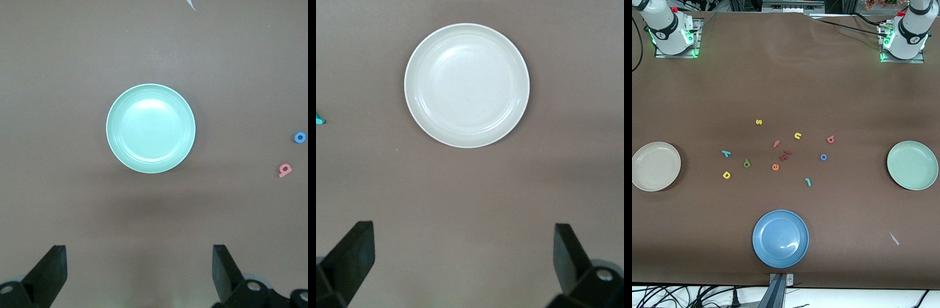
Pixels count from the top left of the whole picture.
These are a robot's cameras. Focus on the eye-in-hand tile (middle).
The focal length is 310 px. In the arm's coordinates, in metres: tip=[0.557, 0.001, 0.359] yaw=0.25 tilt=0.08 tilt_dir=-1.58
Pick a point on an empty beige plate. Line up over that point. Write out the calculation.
Empty beige plate: pixel (466, 85)
Where the gripper would land: (482, 113)
Error right in the picture ≈ -0.026 m
Error up in the picture ≈ 0.048 m
Picture right, in the arm's axes = (cos(yaw), sin(yaw)) = (cos(0.25), sin(0.25)) = (0.969, 0.247)
Picture up, in the arm's axes = (-sin(yaw), cos(yaw)) = (-0.247, 0.969)
Move = error right * picture right + error up * picture up = -0.026 * (0.969, 0.247) + 0.048 * (-0.247, 0.969) = (-0.037, 0.040) m
Goal = tip + move = (0.557, 0.001) + (-0.037, 0.040) = (0.520, 0.041) m
Distance to move = sqrt((-0.037)^2 + 0.040^2) = 0.054 m
Lined up before the move (within 0.02 m)? 0.054 >= 0.02, so no
